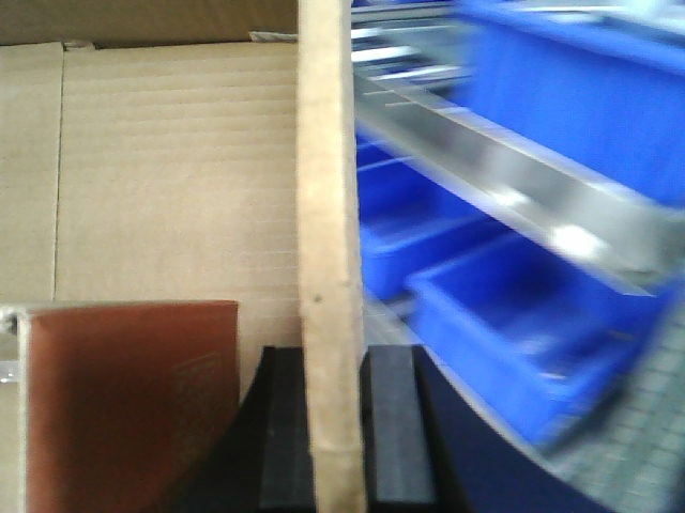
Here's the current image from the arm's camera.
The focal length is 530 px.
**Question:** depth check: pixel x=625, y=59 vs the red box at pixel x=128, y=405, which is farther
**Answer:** pixel x=625, y=59

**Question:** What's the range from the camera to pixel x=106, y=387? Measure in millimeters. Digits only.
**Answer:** 151

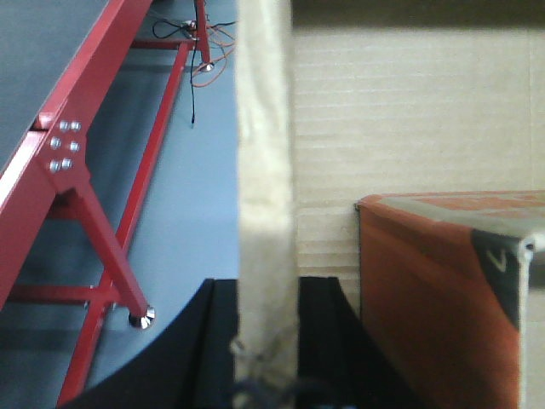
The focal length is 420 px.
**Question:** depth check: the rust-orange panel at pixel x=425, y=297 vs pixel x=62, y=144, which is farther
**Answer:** pixel x=62, y=144

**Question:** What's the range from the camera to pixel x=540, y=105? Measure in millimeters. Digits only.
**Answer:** 235

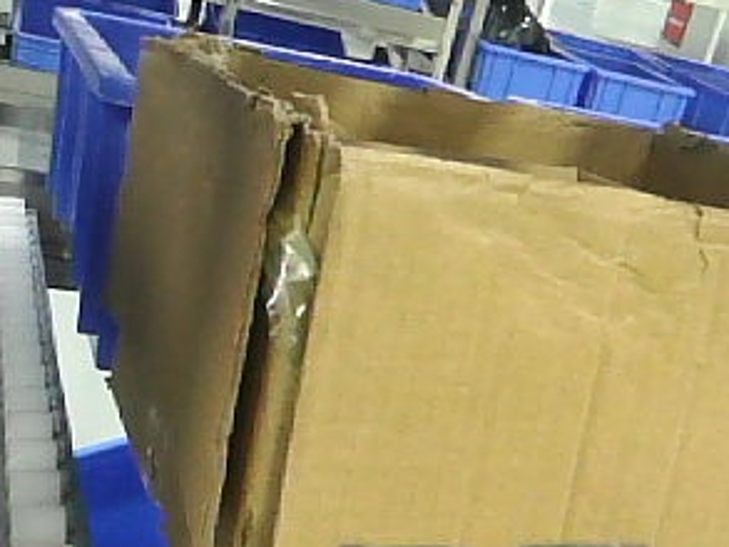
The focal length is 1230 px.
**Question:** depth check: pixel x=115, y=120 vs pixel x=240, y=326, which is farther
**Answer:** pixel x=115, y=120

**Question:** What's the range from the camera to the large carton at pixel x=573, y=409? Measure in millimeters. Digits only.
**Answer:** 422

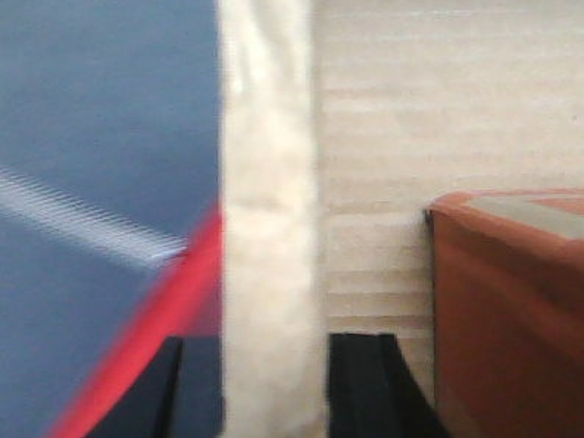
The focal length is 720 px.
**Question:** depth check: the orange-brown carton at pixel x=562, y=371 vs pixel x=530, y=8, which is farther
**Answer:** pixel x=530, y=8

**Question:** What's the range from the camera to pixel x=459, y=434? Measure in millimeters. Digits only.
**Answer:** 222

